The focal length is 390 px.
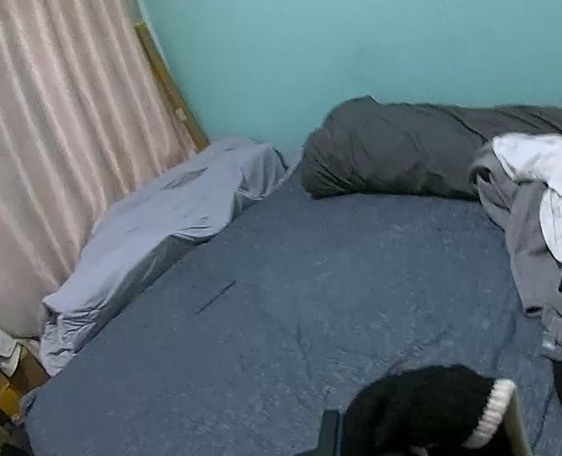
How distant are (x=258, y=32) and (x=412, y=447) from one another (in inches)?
67.27

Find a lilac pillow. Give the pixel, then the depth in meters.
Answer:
(165, 232), 1.265 meters

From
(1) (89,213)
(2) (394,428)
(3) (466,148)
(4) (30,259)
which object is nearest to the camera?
(2) (394,428)

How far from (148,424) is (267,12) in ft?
4.909

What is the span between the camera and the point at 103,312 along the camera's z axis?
1093mm

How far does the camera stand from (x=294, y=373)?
0.645 meters

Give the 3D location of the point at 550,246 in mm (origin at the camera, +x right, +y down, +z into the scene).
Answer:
(470, 9, 574)

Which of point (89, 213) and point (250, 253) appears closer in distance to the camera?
point (250, 253)

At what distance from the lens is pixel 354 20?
1225 millimetres

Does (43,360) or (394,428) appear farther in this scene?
(43,360)

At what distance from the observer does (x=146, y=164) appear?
1.968 meters

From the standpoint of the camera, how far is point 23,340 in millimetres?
1503

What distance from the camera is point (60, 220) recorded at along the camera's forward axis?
5.293 feet

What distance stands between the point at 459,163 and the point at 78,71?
176.4 centimetres

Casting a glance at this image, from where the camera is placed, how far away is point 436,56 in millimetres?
1095

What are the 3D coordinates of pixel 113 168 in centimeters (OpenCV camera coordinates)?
(-84.4, -33.8, 184.1)

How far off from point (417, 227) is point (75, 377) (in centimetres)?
98.9

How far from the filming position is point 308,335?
0.723 meters

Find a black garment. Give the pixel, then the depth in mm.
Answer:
[419,406], 92 mm
